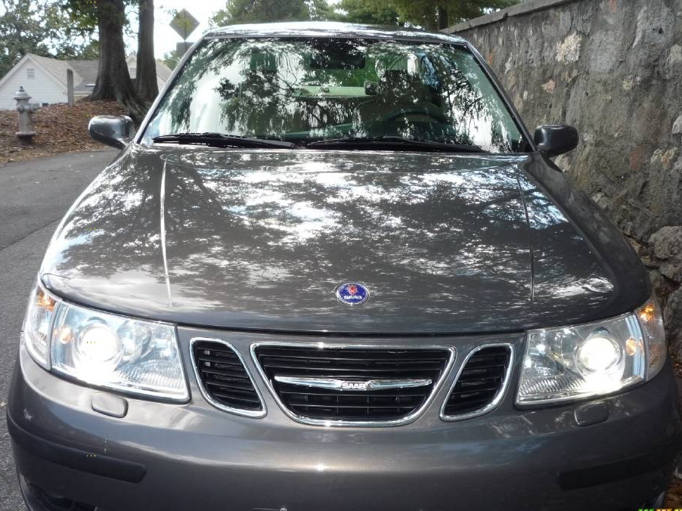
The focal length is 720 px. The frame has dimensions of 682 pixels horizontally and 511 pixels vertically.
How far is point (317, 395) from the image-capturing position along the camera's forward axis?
5.31ft

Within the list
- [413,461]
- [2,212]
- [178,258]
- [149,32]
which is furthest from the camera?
[149,32]

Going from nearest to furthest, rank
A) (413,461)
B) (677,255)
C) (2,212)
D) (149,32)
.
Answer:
(413,461) < (677,255) < (2,212) < (149,32)

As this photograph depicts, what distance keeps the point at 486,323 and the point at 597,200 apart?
3.38 meters

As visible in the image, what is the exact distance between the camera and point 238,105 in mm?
3035

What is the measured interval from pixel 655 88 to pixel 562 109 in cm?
138

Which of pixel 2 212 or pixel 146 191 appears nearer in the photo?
pixel 146 191

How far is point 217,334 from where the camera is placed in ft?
5.39

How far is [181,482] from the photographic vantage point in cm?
157

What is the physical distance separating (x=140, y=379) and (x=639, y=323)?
1250 millimetres

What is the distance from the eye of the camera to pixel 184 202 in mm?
2187

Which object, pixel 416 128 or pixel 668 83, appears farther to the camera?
pixel 668 83

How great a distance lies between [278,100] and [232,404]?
1.75 m

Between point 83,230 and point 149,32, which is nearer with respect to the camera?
point 83,230

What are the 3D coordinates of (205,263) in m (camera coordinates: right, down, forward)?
(-0.35, 0.02, 1.83)

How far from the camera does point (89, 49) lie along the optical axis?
70.9m

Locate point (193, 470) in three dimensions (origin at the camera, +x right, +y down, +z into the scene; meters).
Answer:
(-0.32, 0.47, 1.56)

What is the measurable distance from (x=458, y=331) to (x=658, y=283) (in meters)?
2.69

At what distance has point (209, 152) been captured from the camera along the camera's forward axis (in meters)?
2.69

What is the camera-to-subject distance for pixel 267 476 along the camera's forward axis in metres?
1.54

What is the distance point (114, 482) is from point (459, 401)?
801 mm

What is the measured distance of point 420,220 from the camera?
6.83 ft

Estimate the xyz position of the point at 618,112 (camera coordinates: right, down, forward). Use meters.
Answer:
(1.72, -0.89, 4.48)
